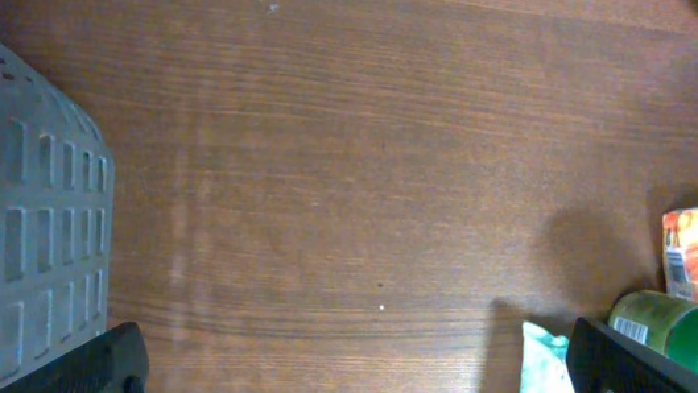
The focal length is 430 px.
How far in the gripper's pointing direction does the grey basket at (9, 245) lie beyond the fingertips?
2.9 in.
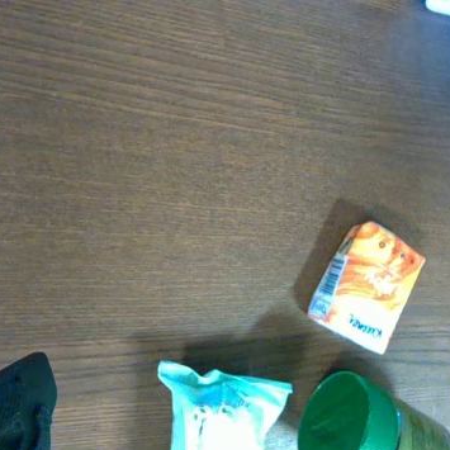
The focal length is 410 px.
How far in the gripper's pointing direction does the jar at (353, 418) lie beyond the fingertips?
3.8 in.
